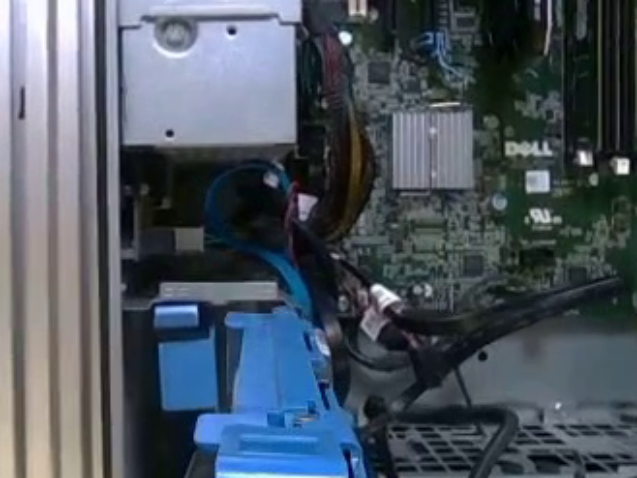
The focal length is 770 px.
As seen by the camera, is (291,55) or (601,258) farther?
(601,258)

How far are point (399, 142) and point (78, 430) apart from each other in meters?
0.243

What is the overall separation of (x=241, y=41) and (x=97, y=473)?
0.279m

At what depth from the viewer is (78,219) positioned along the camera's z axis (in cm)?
42.5

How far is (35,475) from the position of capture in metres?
0.426

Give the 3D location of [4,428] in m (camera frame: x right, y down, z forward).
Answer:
(-0.181, 0.110, 0.422)

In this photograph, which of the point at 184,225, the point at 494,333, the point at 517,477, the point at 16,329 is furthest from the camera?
the point at 16,329

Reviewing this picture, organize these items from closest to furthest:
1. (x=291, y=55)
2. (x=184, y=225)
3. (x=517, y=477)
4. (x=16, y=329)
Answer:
1. (x=291, y=55)
2. (x=184, y=225)
3. (x=517, y=477)
4. (x=16, y=329)

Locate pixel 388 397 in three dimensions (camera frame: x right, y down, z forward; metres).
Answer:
(0.038, 0.089, 0.436)

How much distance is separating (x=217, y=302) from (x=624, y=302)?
0.261 metres

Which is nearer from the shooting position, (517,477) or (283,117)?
(283,117)

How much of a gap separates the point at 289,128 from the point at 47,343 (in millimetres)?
230

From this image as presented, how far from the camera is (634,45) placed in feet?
1.422

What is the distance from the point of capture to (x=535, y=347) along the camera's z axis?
454mm

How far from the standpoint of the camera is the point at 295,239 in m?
0.346

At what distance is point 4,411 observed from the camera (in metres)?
0.422

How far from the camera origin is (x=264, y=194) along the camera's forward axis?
35.0cm

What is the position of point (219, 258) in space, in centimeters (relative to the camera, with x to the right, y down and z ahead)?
(-4.5, 0.9, 34.6)

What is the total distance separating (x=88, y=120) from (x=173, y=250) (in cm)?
16.4

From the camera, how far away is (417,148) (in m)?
0.421

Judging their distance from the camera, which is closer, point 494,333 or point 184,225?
point 494,333

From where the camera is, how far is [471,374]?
44.9cm

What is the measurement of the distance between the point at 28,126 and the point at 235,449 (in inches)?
13.92
